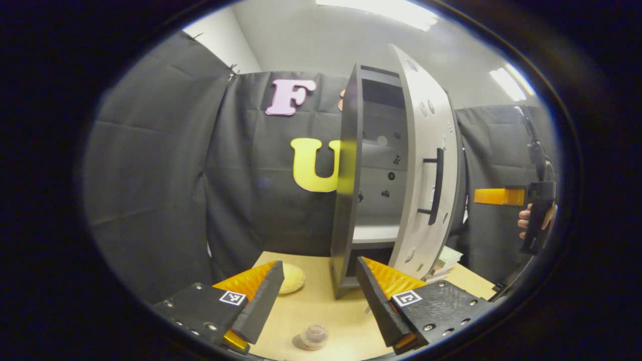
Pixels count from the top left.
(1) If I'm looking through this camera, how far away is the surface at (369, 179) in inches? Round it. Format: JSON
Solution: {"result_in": 31}
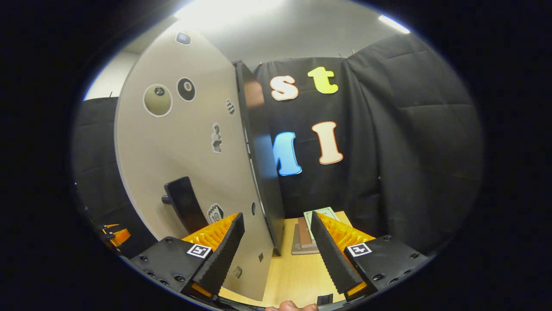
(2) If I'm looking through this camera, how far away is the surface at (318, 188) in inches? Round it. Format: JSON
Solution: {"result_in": 30}
